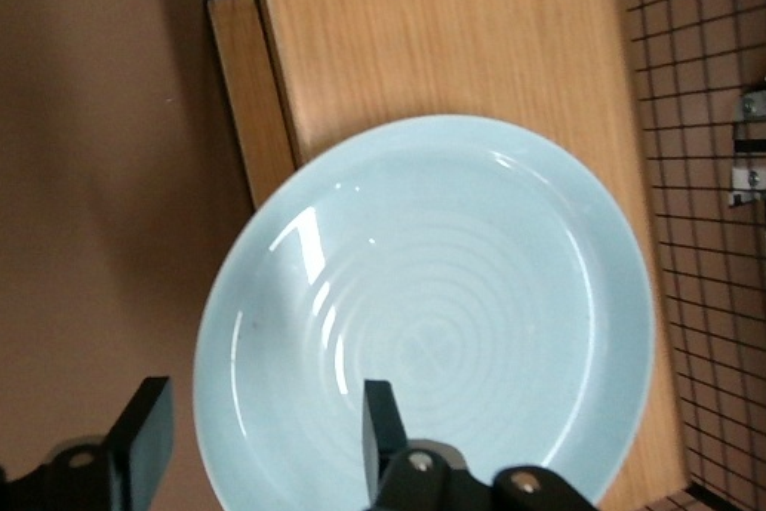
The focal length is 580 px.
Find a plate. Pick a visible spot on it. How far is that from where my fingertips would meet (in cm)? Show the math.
Where the fingertips would meet: pixel (271, 411), depth ≈ 16.4 cm
Plate: pixel (445, 258), depth ≈ 22.1 cm
Forward = object depth − fingertip depth = 22.1 − 16.4 = 5.7 cm
Right of the fingertips ≈ 6.3 cm
Down from the fingertips ≈ -3.8 cm
Straight-line distance = √(forward² + right² + down²) = √(5.7² + 6.3² + (-3.8)²) = 9.3 cm
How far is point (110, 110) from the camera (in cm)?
34.4
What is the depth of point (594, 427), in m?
0.229
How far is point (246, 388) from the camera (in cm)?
20.1
